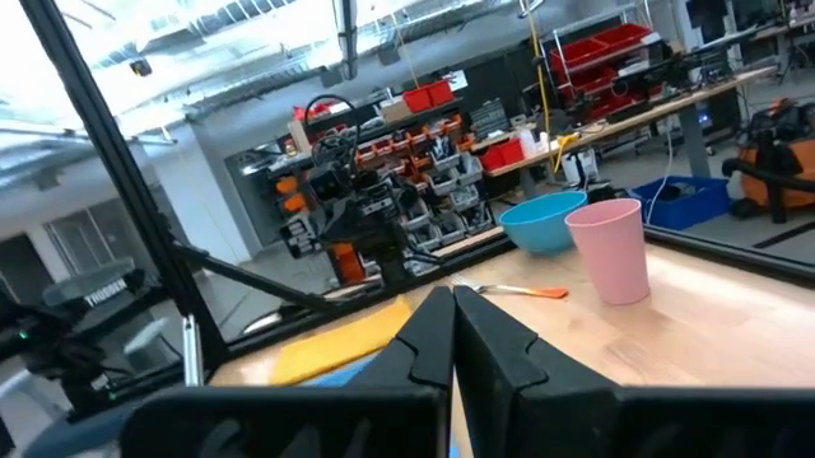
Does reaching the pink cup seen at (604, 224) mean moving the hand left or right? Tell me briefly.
The lateral correction needed for the pink cup seen at (604, 224) is to the right.
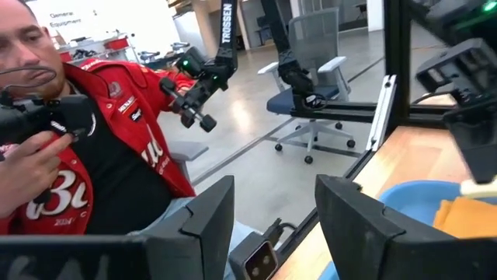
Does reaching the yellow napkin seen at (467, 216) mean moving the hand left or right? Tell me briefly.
The lateral correction needed for the yellow napkin seen at (467, 216) is to the right.
